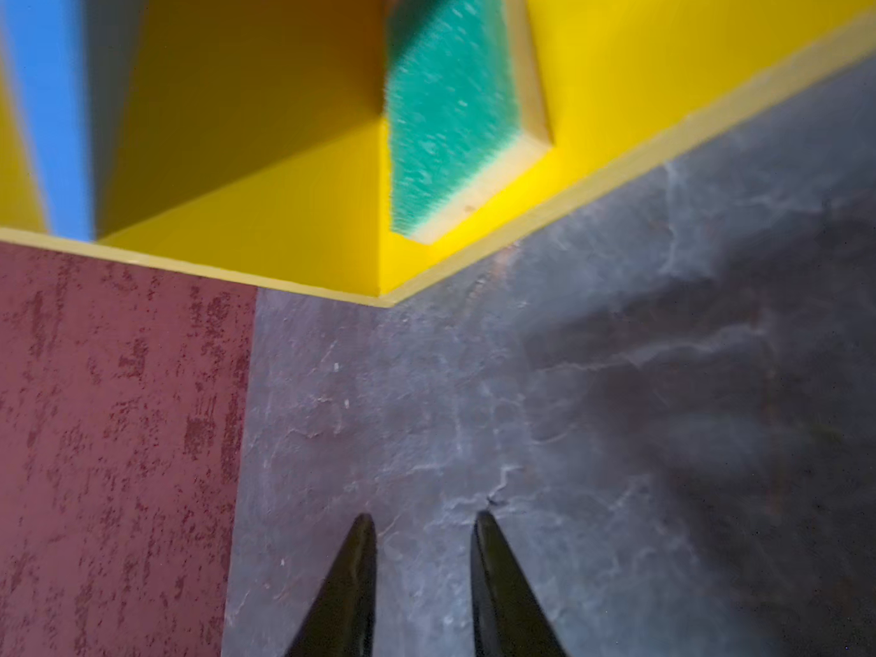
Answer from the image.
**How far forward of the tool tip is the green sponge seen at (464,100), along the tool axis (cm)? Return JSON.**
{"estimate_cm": 9.8}

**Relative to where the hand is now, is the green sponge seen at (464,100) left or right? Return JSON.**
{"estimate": "right"}

